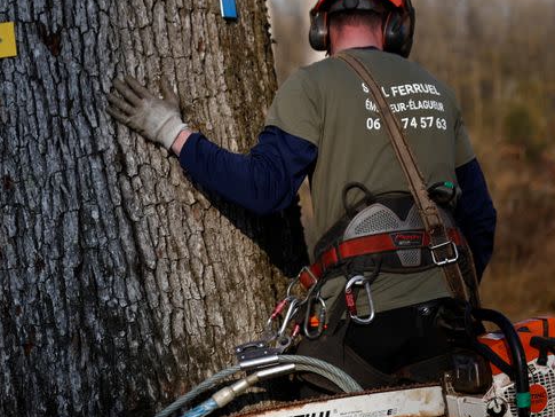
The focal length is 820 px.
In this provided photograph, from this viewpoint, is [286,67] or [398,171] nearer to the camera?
[398,171]

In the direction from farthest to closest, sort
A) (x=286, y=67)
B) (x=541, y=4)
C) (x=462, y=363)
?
1. (x=541, y=4)
2. (x=286, y=67)
3. (x=462, y=363)

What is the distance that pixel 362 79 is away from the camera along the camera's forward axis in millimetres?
2564

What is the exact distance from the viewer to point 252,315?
9.07 ft

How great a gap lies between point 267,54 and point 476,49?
42.9 metres

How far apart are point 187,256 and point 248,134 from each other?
474 mm

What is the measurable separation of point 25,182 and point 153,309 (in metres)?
0.57

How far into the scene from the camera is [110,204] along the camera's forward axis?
258 cm

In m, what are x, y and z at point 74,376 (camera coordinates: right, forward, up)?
(-0.65, 2.58, -0.54)

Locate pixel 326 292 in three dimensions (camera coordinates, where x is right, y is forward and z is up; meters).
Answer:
(0.15, 2.56, -0.26)

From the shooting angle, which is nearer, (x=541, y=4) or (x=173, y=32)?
(x=173, y=32)

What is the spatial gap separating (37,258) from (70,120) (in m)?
0.45

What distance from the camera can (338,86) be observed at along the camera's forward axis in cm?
254

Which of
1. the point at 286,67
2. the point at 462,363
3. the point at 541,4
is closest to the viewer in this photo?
the point at 462,363

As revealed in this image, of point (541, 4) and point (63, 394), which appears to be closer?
point (63, 394)

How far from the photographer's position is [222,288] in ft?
8.88

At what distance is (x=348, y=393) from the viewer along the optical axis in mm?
2371

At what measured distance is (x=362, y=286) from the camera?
8.26 ft

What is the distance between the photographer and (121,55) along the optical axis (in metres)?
2.59

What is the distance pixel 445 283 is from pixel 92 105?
4.09 ft

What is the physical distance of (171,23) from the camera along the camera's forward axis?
2.65 metres

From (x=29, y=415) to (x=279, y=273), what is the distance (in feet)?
3.18

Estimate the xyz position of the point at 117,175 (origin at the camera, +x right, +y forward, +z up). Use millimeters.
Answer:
(-510, 2582, 104)
